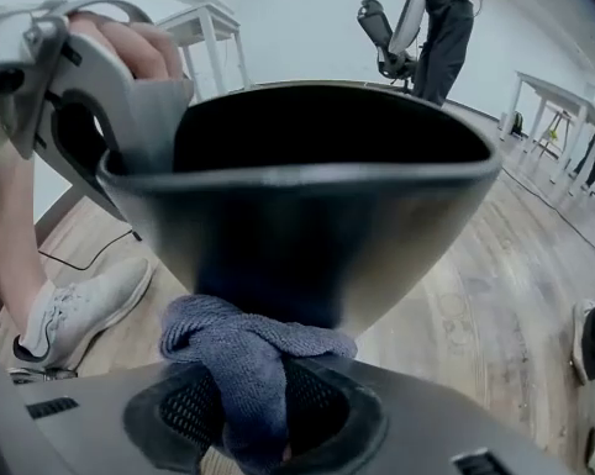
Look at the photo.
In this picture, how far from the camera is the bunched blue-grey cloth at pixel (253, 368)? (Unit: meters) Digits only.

0.064

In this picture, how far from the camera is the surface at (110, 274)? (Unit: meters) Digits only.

0.229

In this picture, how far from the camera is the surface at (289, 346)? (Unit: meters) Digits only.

0.074

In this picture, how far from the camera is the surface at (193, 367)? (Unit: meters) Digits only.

0.059

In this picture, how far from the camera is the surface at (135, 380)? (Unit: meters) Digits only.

0.040

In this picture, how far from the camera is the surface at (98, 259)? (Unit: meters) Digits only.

0.314

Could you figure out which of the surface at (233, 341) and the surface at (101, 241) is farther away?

surface at (101, 241)

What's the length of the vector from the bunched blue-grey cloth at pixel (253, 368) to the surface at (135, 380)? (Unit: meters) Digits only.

0.047

